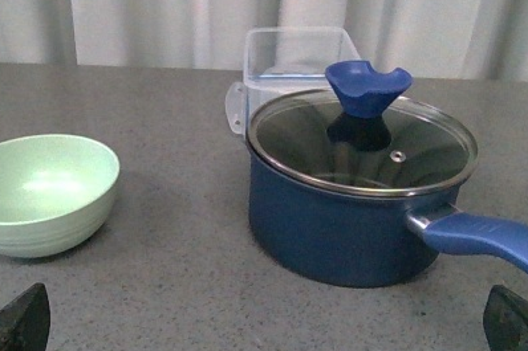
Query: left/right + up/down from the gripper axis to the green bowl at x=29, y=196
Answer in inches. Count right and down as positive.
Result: (-6.7, 6.8)
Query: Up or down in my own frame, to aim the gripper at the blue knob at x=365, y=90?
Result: down
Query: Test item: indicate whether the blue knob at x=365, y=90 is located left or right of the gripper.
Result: right
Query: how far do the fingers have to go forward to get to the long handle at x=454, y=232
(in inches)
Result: 6.8
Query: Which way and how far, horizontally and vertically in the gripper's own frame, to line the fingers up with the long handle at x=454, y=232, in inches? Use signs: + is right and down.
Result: (5.1, 4.3)
